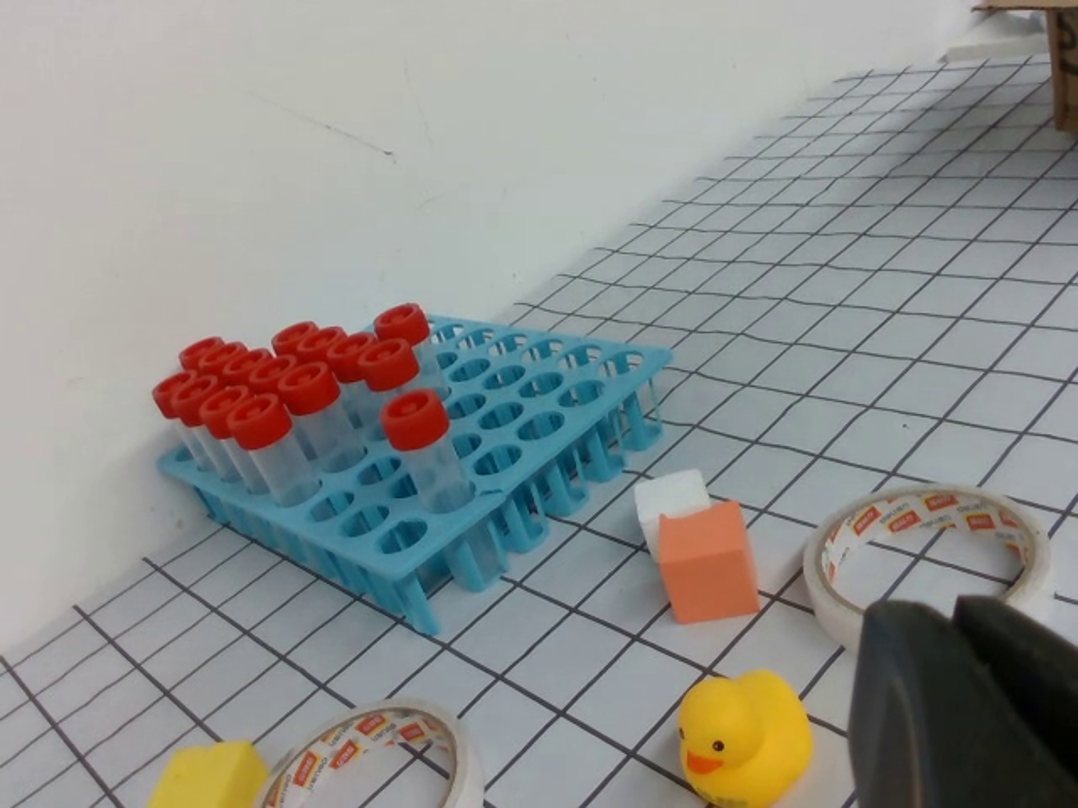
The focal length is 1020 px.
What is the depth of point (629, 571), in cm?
47.5
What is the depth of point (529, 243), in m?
0.811
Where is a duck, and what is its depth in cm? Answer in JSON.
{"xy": [741, 741], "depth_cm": 33.4}
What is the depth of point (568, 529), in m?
0.520
